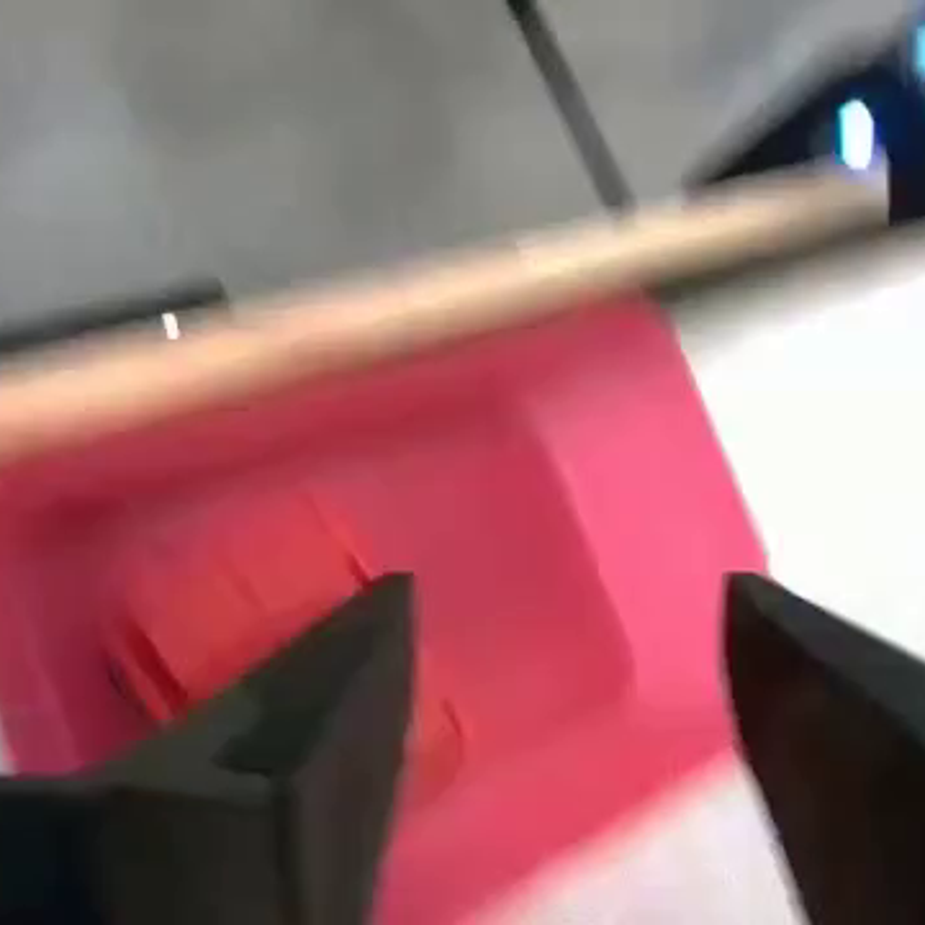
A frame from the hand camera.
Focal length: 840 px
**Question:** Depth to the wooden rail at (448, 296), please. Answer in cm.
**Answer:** 27.9

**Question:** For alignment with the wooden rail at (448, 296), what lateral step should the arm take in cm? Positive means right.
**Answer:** -2.9

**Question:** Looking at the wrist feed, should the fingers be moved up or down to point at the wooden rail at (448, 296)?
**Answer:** up

